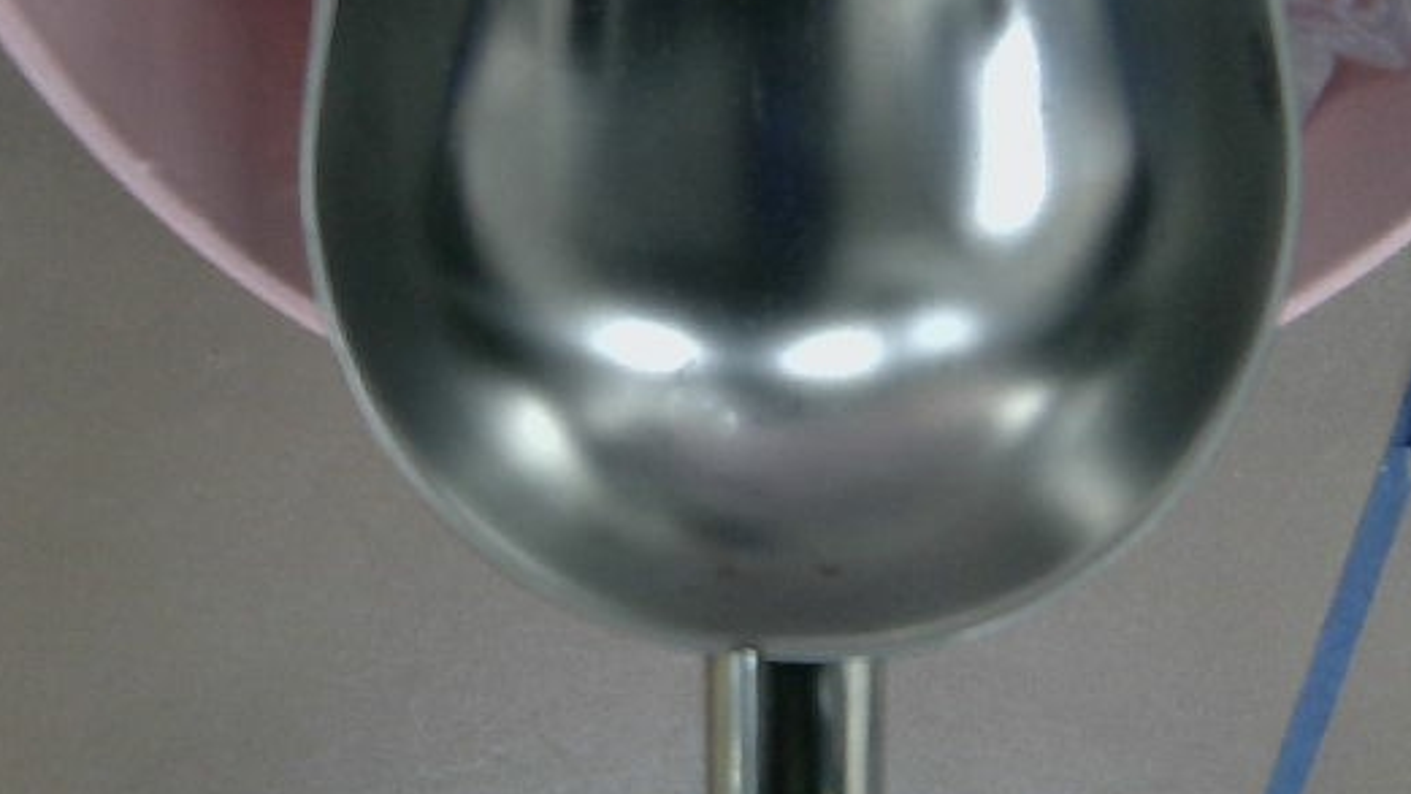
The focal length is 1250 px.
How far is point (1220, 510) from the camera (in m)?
0.278
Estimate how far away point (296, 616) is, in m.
0.263
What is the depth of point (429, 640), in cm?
26.8
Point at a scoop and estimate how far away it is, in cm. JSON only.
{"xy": [800, 245], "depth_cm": 14.4}
